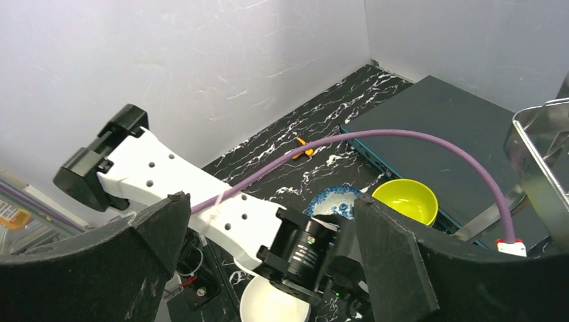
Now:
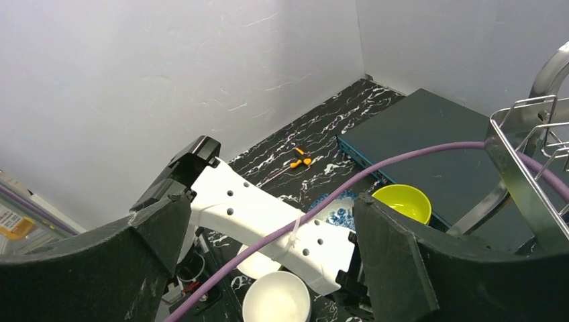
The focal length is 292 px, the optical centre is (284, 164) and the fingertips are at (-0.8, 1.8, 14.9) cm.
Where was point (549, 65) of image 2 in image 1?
out of view
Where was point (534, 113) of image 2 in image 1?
[563, 112]
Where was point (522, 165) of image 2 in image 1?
[547, 170]
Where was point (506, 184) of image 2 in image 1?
[525, 187]
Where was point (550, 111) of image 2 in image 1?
out of view
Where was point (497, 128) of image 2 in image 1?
[521, 130]
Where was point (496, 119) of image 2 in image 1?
[520, 120]
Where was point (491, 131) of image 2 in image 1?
[512, 132]
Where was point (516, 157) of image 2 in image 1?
[541, 162]
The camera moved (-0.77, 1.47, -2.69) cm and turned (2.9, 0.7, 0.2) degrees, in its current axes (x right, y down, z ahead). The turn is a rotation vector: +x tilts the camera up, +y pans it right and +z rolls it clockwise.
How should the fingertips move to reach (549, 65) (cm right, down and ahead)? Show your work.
Same point in image 1: out of view, so can't triangulate
Depth by eye ~ 22.4 cm
Right of the camera ~ 20.5 cm
Down from the camera ~ -7.7 cm
From the fingertips = (right, down, depth) - fingertips = (20.5, -7.7, 22.4) - (-0.8, 1.8, 14.9) = (21.3, -9.5, 7.5) cm
If I closed now, would that point be between the fingertips? no
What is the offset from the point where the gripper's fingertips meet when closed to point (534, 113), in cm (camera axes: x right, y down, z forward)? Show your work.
Same point in image 1: (563, 112)
Lens distortion: small
With the camera's turn undone = (563, 112) rotated by (-2.9, -0.7, -0.2) degrees = (554, 127)
Parallax in x = 554 - 534 = 20 px
Pixels from centre = 554 - 284 = 270 px
Depth = (focal length * move right - pixels from centre * move ahead) / parallax = (292 * (-0.77) - 270 * (-2.69)) / 20 = (-224.84 - (-726.3)) / 20 = 501.46 / 20 = 25.1 cm
Right of the camera ~ 21.8 cm
Down from the camera ~ -4.4 cm
From the fingertips = (right, down, depth) - fingertips = (21.8, -4.4, 25.1) - (-0.8, 1.8, 14.9) = (22.6, -6.2, 10.2) cm
If I closed now, would that point be between the fingertips? no
